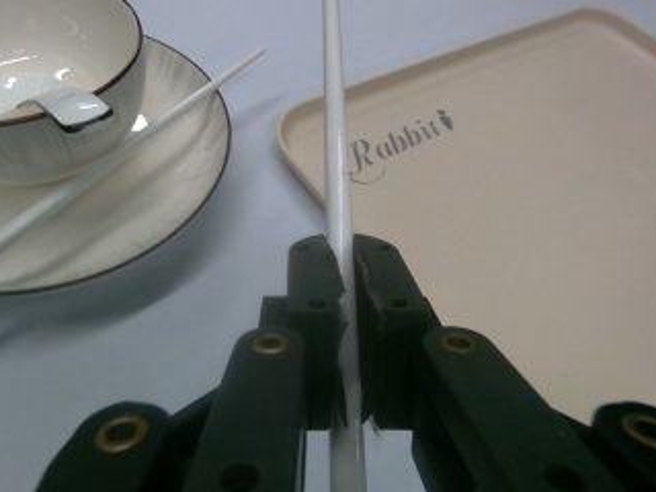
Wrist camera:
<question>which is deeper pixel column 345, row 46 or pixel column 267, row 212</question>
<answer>pixel column 345, row 46</answer>
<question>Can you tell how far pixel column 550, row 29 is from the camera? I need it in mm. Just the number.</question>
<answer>406</answer>
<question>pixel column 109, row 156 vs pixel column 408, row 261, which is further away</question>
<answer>pixel column 408, row 261</answer>
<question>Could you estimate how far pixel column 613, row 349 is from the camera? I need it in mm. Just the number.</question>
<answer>240</answer>
